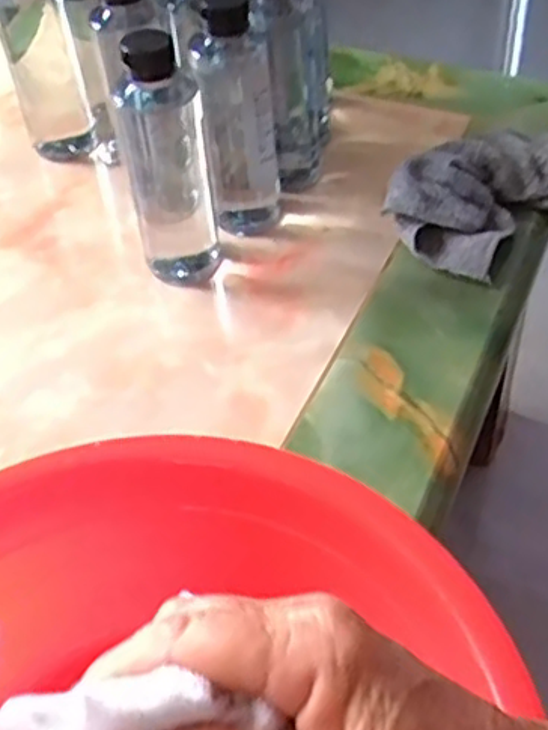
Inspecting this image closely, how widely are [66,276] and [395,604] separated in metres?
0.377

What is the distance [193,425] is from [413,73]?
1.481 feet

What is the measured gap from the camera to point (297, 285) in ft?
2.025

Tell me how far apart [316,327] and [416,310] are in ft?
0.228

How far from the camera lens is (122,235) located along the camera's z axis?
64.7cm

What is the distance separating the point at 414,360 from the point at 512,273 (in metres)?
0.110

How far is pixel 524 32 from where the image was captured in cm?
253.2

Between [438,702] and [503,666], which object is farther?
[503,666]

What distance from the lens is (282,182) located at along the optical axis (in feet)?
2.195

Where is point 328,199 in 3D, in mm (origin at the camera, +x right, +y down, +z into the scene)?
(44, -132, 675)

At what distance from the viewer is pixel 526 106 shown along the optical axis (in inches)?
30.77

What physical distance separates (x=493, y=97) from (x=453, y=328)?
13.25 inches

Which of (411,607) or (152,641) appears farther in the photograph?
(411,607)

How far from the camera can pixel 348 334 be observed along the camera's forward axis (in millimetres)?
566

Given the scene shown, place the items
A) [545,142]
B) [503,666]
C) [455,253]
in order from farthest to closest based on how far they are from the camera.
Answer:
1. [545,142]
2. [455,253]
3. [503,666]

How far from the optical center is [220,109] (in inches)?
24.36

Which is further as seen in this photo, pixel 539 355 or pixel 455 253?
pixel 539 355

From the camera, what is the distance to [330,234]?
2.137 ft

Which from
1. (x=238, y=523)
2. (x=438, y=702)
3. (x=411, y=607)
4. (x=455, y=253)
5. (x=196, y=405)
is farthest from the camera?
(x=455, y=253)

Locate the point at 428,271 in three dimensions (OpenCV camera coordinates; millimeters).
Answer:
(113, -68, 614)

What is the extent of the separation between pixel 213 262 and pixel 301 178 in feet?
0.361

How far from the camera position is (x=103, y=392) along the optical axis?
555 mm

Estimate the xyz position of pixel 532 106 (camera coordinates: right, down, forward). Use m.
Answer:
(0.241, -0.241, 0.776)
